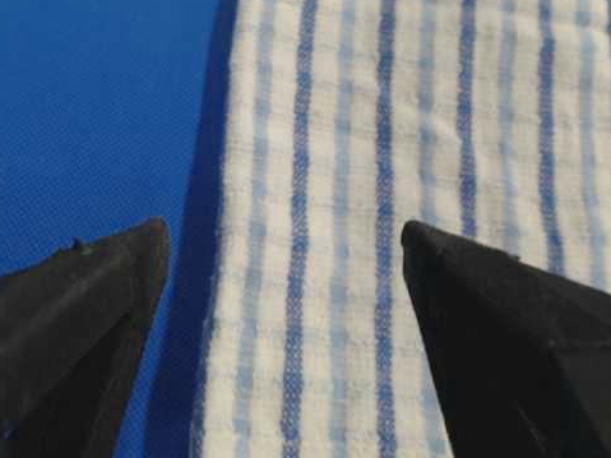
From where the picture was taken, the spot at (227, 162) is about 239 millimetres away.
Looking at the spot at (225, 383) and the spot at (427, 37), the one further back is the spot at (427, 37).
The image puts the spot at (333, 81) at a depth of 258 millimetres.
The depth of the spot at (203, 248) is 234 millimetres.
